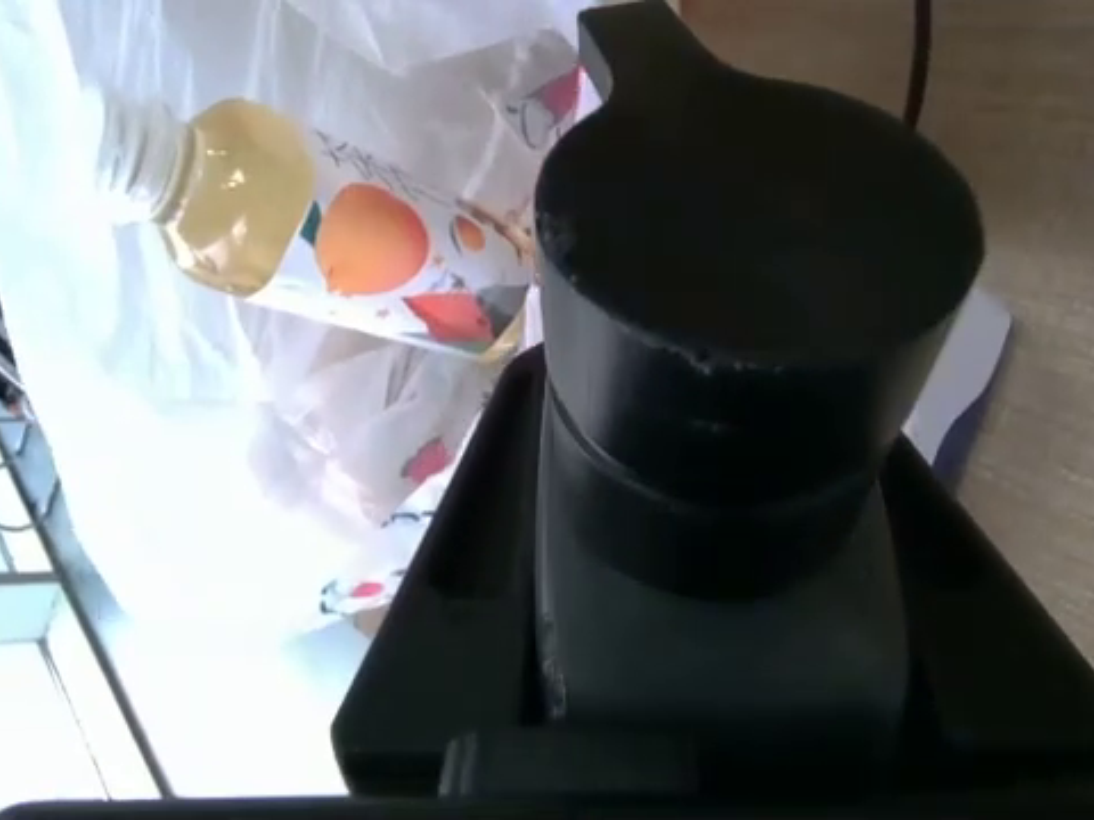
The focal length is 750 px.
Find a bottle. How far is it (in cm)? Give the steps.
Location: (301, 226)
Opposite edges: (272, 305), (329, 137)
Apparent span = √((329 - 272)² + (305 - 137)²) = 177 px
Real span ≈ 6.3 cm
Distance = focal length · real span / apparent span = 750 · 6.3 / 177 = 26.7 cm
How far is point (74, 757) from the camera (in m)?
2.133
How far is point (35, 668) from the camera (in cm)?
238.2
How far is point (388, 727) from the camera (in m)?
0.067
